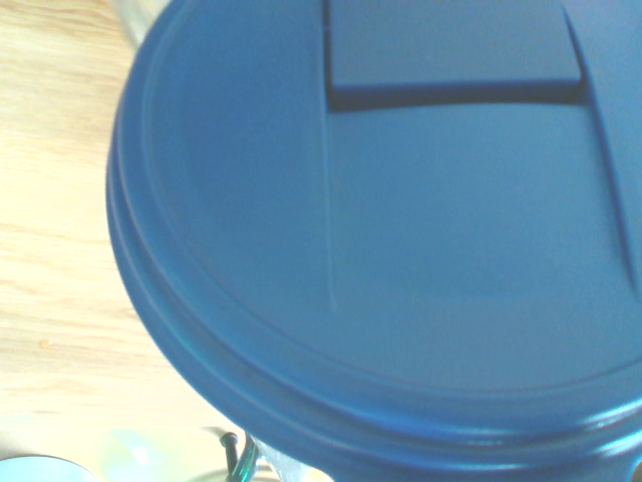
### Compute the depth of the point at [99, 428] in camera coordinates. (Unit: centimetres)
about 42.1cm

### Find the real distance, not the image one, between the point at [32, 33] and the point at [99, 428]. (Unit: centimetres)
about 26.2cm

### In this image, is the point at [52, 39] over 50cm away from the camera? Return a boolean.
false

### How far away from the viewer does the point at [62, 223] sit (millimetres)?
about 344mm

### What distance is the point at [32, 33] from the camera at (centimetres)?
about 29.6cm

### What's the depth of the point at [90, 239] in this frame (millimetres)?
about 353mm

